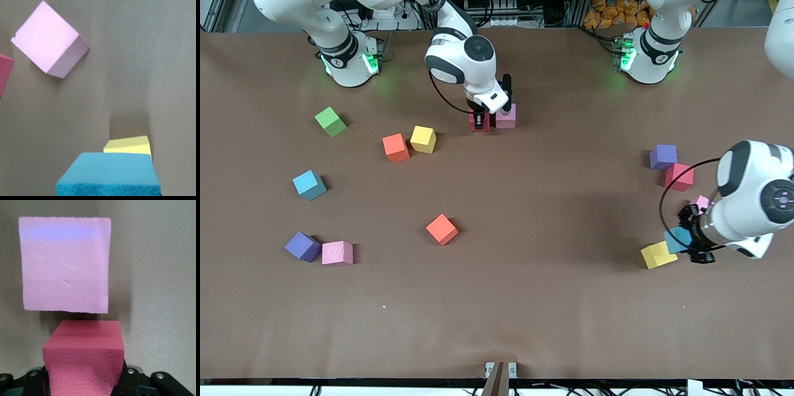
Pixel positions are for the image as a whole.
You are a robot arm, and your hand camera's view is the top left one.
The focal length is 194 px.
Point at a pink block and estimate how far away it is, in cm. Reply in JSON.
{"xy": [51, 39], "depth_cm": 23.3}
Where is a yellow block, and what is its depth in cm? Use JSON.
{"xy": [128, 146], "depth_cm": 24.8}
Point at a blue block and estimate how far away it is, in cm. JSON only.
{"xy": [108, 193], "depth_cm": 10.7}
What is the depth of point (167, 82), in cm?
29.1
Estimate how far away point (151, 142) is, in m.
0.303
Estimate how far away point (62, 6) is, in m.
0.285
